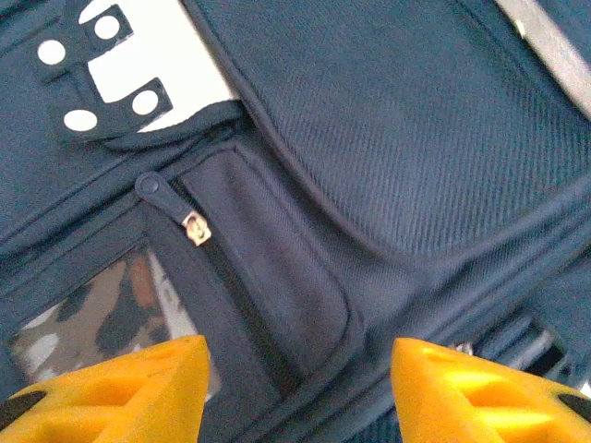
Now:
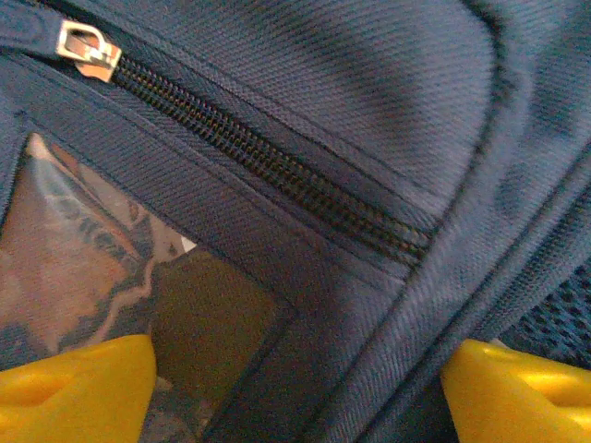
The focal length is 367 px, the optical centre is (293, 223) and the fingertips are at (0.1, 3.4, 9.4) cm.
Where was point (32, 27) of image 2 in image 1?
[178, 208]
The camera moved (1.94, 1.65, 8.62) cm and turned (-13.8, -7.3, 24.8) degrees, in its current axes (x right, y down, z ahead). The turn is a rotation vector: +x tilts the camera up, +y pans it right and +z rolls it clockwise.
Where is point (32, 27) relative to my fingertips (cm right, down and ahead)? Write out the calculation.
In image 1: (178, 208)
Lens distortion: small
Without the rotation = (178, 208) rotated by (13.8, 7.3, -24.8) degrees = (210, 162)
Disparity in x = 210 - 32 = 178 px
Pixels from centre = 210 - 293 = -83 px
Depth = (focal length · move right - pixels from centre · move ahead) / disparity = (367 · 1.94 - (-83) · 8.62) / 178 = (711.98 - (-715.46)) / 178 = 1427.44 / 178 = 8.0 cm
Right of the camera = (x - centre x) · depth / focal length = (32 - 293) · 8.0 / 367 = -5.7 cm
Down from the camera = (y - centre y) · depth / focal length = (27 - 223) · 8.0 / 367 = -4.3 cm
Offset = (right, down, depth) - fingertips = (-5.7, -4.3, 8.0) - (0.1, 3.4, 9.4) = (-5.8, -7.7, -1.4) cm
Between the fingers? no
